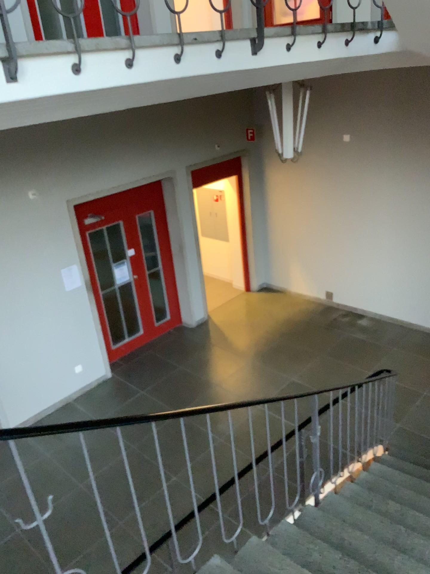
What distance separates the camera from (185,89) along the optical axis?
2.69 metres

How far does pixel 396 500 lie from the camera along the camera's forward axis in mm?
3506

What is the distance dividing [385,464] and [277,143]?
320 cm

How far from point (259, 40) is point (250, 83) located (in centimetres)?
32

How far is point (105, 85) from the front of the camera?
2191mm

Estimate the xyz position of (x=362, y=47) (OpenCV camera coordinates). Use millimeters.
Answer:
(1005, -1576, 3242)

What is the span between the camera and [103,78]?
218 cm

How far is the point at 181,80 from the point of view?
98.7 inches

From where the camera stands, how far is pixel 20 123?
7.19 feet

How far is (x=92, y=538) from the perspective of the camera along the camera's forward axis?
408 centimetres

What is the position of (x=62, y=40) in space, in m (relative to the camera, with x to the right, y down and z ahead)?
(-0.62, -0.99, 1.98)

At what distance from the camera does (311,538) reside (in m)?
2.81

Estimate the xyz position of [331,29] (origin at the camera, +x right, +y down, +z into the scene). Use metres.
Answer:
(0.76, -1.63, 3.11)

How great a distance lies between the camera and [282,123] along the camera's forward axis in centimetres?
478
